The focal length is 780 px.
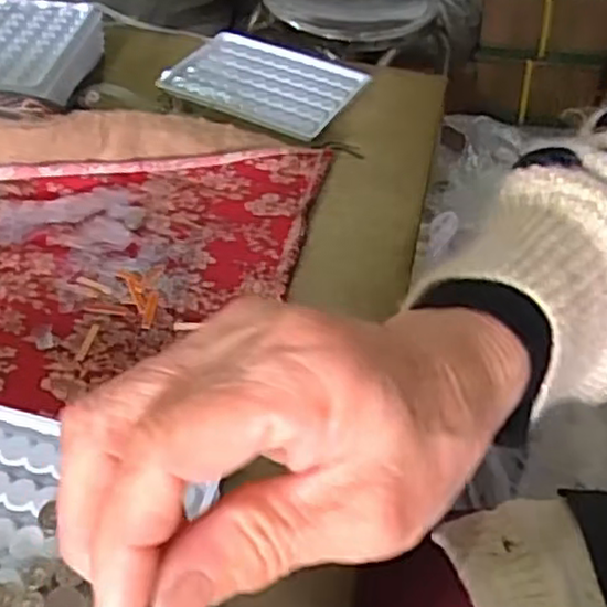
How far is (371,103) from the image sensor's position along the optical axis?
0.542m

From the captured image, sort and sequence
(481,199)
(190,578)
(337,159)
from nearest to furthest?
(190,578) → (337,159) → (481,199)

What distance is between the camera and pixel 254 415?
0.181 m

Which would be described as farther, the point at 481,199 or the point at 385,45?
the point at 481,199

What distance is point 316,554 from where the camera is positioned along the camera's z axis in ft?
0.653

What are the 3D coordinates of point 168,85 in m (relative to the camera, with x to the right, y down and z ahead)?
(-0.096, -0.155, 0.531)

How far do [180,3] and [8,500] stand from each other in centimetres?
150.5

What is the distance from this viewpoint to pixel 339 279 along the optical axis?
1.403 feet

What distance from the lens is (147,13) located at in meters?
1.588

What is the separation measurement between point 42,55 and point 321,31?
72.0 centimetres

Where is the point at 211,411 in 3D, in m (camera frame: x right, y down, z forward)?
(-0.021, 0.023, 0.180)

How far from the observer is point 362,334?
0.661 feet

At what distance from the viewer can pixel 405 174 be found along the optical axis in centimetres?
48.6

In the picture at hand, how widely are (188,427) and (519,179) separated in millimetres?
191

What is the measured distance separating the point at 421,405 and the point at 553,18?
162.0cm

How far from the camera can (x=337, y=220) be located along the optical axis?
0.454m

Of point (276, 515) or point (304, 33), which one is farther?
point (304, 33)

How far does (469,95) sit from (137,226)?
4.584 feet

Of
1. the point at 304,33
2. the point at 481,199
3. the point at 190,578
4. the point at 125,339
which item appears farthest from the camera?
the point at 481,199

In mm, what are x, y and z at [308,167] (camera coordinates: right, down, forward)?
(3, -84, 470)

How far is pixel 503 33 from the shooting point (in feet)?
5.673

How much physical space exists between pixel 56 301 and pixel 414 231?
20.1cm

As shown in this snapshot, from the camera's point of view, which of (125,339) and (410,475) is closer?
(410,475)
